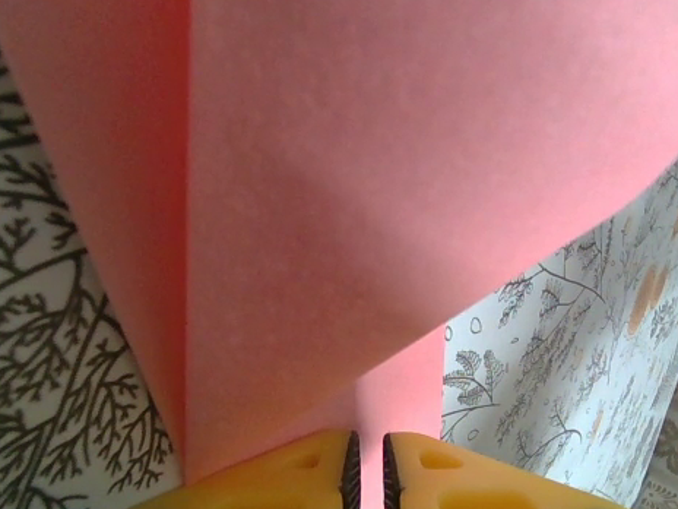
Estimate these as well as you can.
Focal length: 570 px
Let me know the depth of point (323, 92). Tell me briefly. Approximately 0.065 m.
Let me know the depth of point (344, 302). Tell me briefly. Approximately 0.080 m.
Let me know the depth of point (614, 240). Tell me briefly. Approximately 0.206 m.
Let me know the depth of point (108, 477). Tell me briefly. Approximately 0.064 m.
